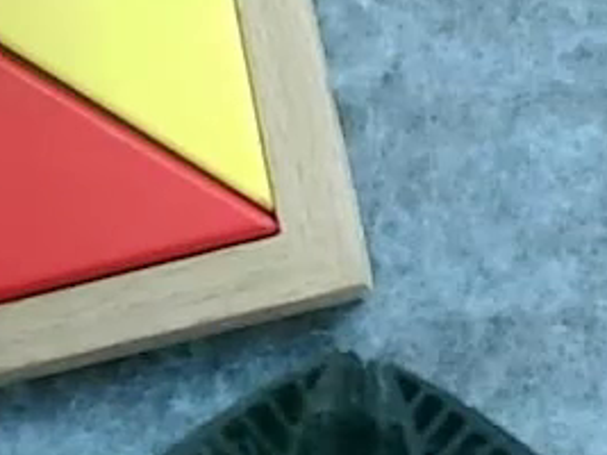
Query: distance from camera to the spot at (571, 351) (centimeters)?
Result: 13.6 centimeters
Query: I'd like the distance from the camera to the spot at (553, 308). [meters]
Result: 0.138 meters
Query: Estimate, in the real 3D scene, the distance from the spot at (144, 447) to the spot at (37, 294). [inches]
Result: 1.0 inches
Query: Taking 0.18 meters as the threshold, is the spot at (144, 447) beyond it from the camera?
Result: No
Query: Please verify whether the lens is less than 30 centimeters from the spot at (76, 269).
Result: Yes
